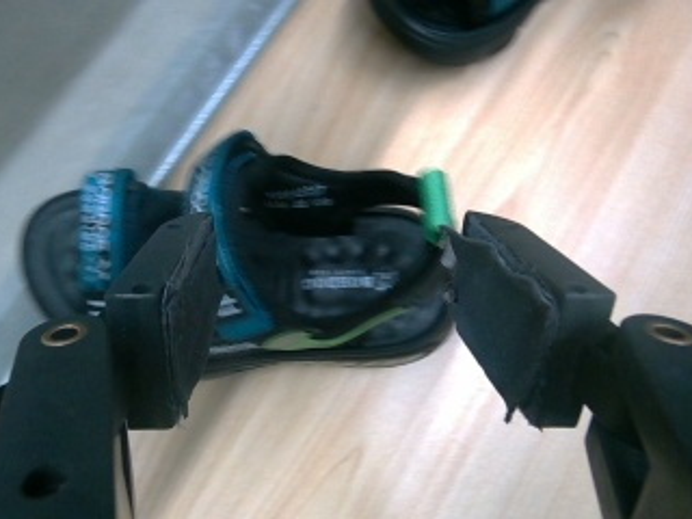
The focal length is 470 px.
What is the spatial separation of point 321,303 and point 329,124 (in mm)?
124

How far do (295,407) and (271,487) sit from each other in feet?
0.117

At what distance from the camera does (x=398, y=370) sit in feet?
0.722

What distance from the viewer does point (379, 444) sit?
212 millimetres

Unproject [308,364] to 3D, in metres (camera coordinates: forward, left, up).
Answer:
(0.218, 0.018, -0.049)

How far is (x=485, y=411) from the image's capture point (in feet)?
0.717

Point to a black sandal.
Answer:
[303,273]

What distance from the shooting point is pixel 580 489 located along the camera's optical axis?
0.213m

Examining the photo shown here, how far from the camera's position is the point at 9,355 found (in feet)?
0.685

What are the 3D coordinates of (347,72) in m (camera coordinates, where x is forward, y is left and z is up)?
(0.256, 0.000, 0.102)

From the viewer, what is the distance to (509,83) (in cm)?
26.0

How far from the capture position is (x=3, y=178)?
229mm

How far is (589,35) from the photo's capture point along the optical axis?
27.1cm

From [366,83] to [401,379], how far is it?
0.510 ft

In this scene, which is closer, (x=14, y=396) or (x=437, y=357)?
(x=14, y=396)

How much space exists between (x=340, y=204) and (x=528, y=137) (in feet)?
0.447

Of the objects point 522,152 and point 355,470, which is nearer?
point 355,470

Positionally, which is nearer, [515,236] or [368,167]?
[515,236]
